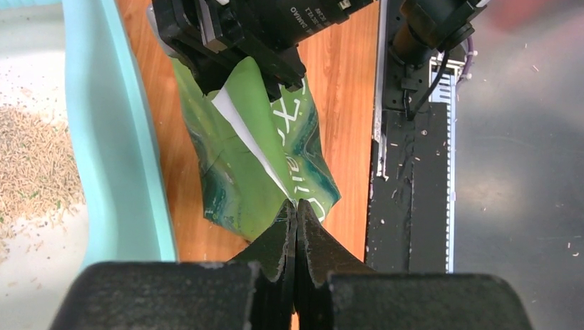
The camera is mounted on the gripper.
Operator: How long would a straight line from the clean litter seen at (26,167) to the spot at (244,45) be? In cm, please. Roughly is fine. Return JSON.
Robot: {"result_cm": 40}
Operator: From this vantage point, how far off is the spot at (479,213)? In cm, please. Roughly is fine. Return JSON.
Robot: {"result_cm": 45}
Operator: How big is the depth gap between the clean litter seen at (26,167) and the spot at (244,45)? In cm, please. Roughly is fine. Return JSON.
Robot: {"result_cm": 24}
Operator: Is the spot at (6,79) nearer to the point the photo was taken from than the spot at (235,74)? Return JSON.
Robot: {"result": false}
